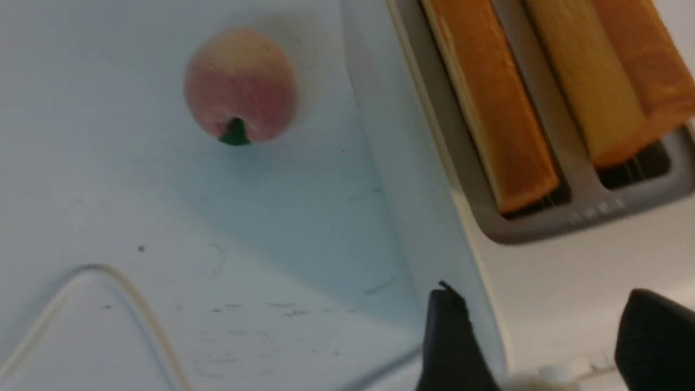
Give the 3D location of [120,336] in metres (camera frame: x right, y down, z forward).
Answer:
(-0.164, 0.097, 0.353)

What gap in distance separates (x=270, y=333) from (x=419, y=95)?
0.213 m

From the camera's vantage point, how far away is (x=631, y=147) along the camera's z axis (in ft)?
0.640

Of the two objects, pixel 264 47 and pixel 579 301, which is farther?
pixel 264 47

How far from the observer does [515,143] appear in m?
0.181

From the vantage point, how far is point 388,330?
34.5 centimetres

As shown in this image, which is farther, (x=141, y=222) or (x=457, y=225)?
(x=141, y=222)

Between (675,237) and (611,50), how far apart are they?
7.6cm

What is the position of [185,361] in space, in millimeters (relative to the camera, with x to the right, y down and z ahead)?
(-116, 112, 347)

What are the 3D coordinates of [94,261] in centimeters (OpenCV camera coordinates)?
(-19.1, 4.5, 36.7)

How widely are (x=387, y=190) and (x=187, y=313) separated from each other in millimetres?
169

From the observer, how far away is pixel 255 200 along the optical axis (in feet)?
1.225

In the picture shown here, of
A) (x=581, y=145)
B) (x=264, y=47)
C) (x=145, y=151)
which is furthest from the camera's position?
(x=145, y=151)

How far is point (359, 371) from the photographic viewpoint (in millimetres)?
339

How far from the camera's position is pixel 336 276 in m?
0.356

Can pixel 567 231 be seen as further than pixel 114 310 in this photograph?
No

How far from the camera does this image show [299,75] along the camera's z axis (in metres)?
0.397

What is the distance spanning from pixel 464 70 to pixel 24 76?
0.385 metres

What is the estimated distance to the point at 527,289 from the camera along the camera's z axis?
0.614 feet

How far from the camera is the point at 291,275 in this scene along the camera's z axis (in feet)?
1.175

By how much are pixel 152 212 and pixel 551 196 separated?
28.9 cm

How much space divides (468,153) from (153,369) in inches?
10.73

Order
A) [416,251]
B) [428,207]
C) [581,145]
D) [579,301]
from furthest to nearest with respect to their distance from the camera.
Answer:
1. [416,251]
2. [428,207]
3. [581,145]
4. [579,301]
